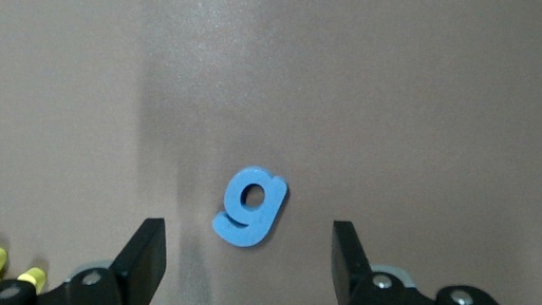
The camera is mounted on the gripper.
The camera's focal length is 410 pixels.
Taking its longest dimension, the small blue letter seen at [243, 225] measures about 33 millimeters.
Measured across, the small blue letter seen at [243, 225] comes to 23 millimeters.
